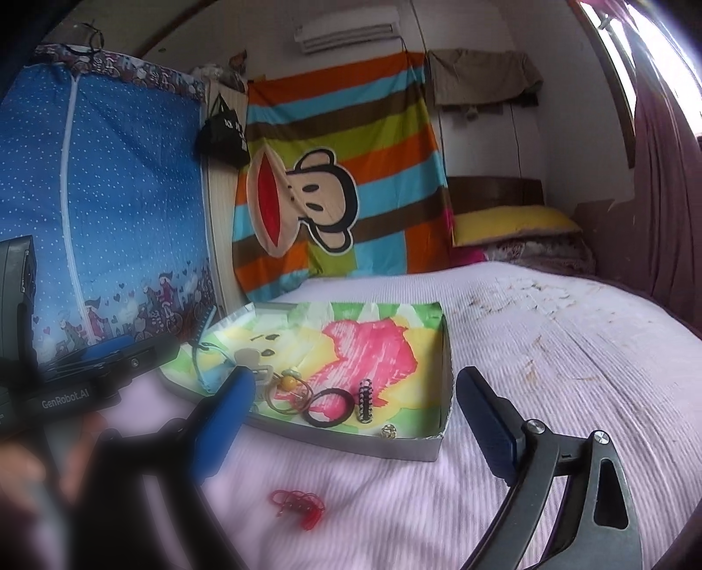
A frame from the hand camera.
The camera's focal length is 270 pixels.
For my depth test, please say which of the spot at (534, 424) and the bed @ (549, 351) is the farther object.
the bed @ (549, 351)
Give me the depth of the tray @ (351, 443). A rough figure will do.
198 mm
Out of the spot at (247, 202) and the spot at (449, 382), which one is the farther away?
the spot at (247, 202)
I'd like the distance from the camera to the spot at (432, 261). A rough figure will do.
1341 mm
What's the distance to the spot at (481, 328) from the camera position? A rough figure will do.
352 mm
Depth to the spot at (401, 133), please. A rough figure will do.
1421 mm
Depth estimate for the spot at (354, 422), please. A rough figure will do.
243 mm
